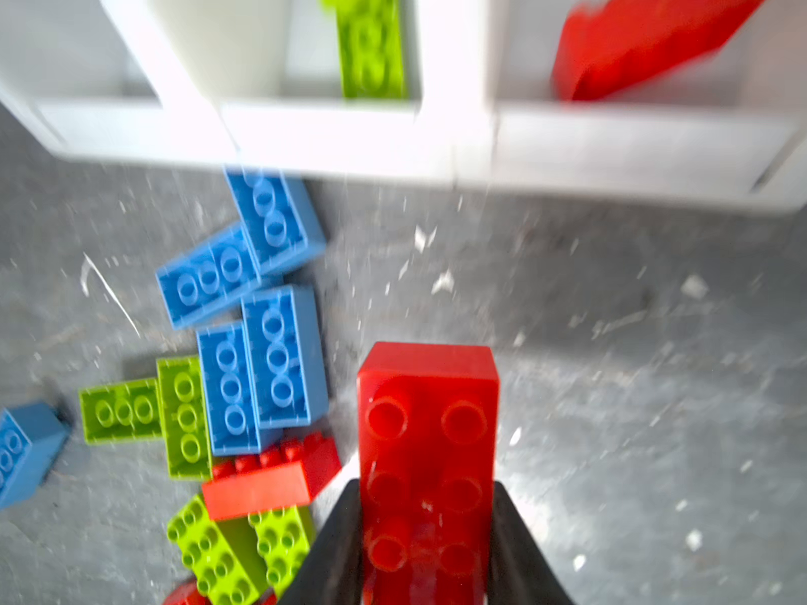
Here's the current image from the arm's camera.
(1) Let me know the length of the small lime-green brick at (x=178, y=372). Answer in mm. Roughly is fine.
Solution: I make the small lime-green brick at (x=178, y=372) about 65 millimetres.
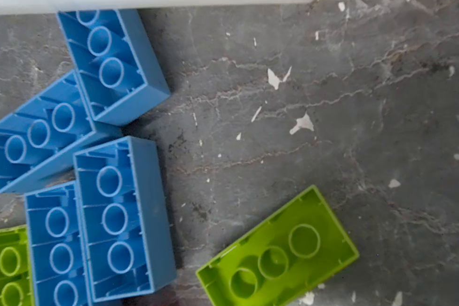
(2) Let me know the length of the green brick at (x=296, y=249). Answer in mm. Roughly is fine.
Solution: I make the green brick at (x=296, y=249) about 64 millimetres.
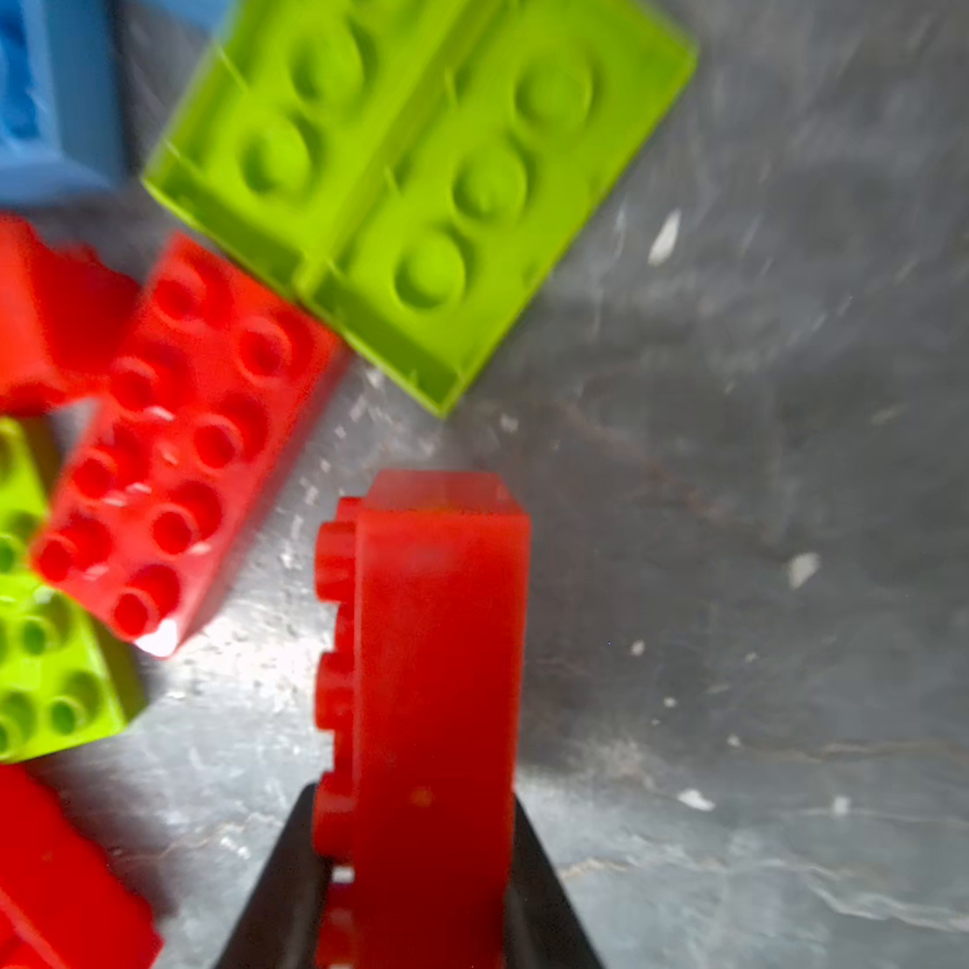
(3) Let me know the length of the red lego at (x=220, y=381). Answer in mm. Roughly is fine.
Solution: I make the red lego at (x=220, y=381) about 62 millimetres.
